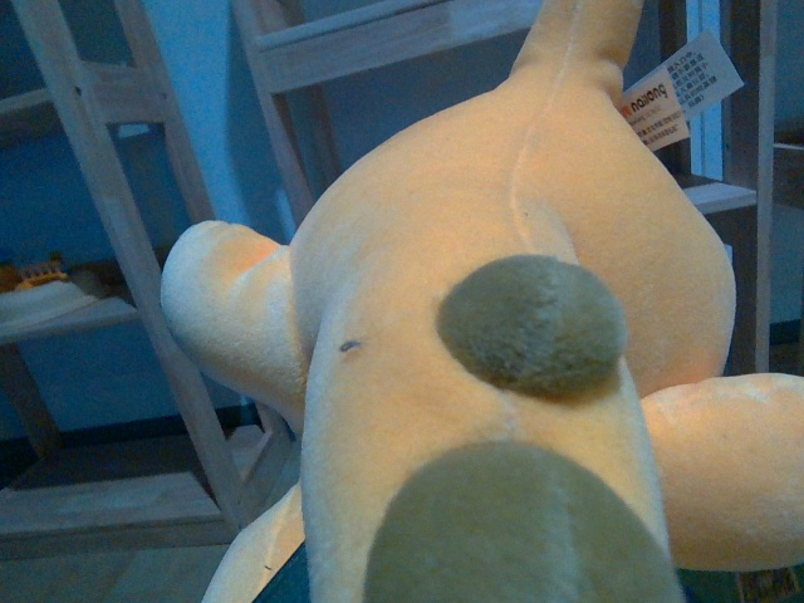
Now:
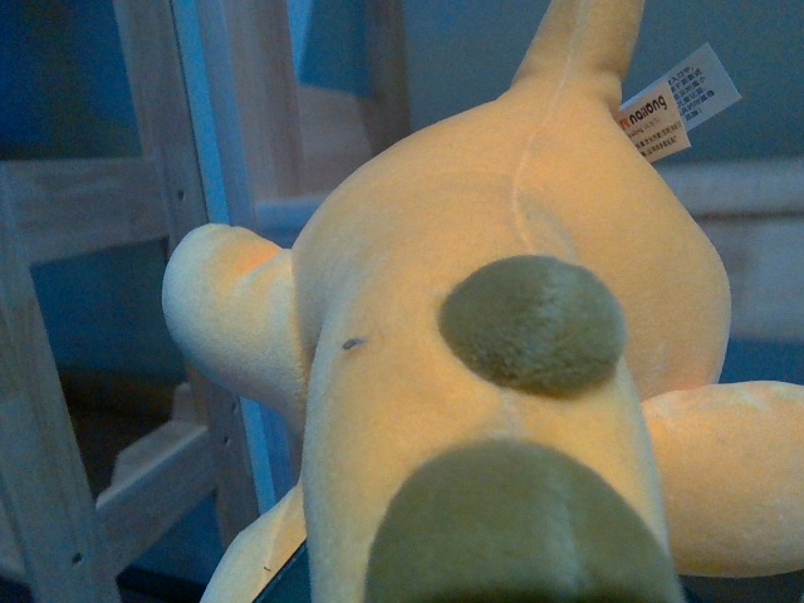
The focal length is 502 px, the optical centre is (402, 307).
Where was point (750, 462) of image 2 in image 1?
moved
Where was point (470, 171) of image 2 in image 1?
moved
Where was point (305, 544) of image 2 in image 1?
on the gripper
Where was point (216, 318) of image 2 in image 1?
moved
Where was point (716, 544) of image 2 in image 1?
moved
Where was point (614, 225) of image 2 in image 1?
moved
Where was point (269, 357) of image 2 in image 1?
moved
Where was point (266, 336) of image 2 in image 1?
moved
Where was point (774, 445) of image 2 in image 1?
moved
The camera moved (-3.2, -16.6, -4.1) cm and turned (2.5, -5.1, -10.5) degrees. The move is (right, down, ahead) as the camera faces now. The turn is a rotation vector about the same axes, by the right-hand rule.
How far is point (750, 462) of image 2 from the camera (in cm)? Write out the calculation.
In image 1: it moved, so can't triangulate
Estimated depth ≈ 9.4 cm
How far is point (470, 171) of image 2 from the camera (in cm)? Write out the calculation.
In image 1: it moved, so can't triangulate
Estimated depth ≈ 10.2 cm
